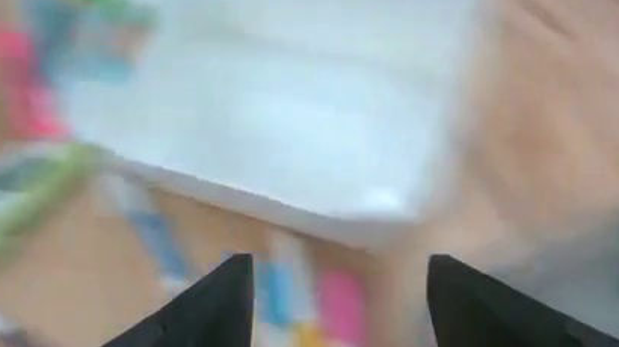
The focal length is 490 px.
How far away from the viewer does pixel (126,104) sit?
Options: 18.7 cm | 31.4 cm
31.4 cm
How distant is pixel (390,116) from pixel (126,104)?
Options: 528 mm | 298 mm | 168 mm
168 mm
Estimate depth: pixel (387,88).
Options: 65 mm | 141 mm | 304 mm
304 mm
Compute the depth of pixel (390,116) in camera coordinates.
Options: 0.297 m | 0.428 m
0.297 m
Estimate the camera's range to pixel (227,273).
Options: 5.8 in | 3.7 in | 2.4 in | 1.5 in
3.7 in
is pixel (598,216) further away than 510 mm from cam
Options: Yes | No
No
